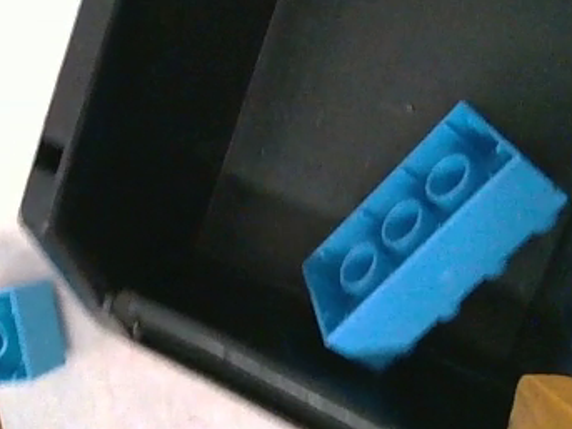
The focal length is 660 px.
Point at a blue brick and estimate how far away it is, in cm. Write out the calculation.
Location: (441, 229)
Endpoints: (327, 344), (518, 153)
Apparent span = sqrt((518 - 327)**2 + (344 - 153)**2) = 270 px
Physical span ~ 6.2 cm
Distance from the camera = focal length * physical span / apparent span = 660 * 6.2 / 270 = 15.2 cm
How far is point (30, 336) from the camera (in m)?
0.222
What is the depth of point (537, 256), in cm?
17.2
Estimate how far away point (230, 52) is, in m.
0.185
